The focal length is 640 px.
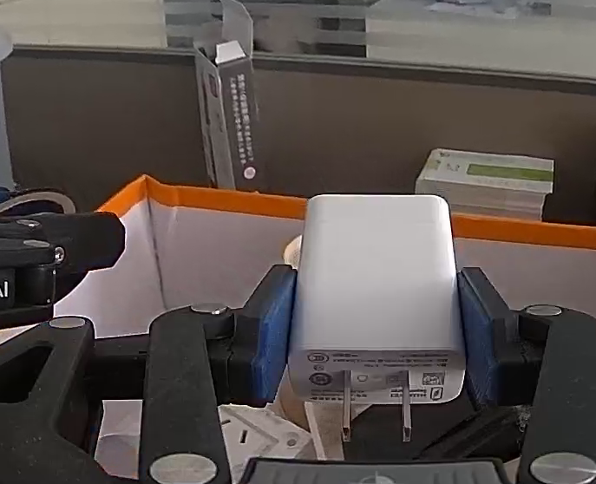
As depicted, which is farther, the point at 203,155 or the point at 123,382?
the point at 203,155

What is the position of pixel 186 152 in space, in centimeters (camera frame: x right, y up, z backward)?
(-9.9, 7.7, -56.4)

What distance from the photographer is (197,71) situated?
493 mm

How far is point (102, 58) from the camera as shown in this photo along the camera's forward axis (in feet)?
1.82

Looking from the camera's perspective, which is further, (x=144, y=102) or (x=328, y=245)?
(x=144, y=102)

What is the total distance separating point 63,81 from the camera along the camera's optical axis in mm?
584

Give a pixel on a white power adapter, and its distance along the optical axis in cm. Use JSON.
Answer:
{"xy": [375, 288], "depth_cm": 12.8}

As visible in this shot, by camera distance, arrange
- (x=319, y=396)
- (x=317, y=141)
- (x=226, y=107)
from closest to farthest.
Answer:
(x=319, y=396), (x=226, y=107), (x=317, y=141)

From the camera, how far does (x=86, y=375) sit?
0.293 ft

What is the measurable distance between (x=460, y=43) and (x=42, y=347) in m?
0.41

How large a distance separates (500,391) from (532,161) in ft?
1.27

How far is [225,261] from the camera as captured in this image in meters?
0.38

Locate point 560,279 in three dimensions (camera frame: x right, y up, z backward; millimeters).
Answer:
(133, -23, -314)

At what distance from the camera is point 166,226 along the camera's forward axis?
0.39 m

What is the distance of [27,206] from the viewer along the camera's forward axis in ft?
0.76

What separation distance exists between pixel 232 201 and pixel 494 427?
0.19 metres

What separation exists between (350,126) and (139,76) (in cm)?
19.6

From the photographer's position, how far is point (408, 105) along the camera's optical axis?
0.47 meters
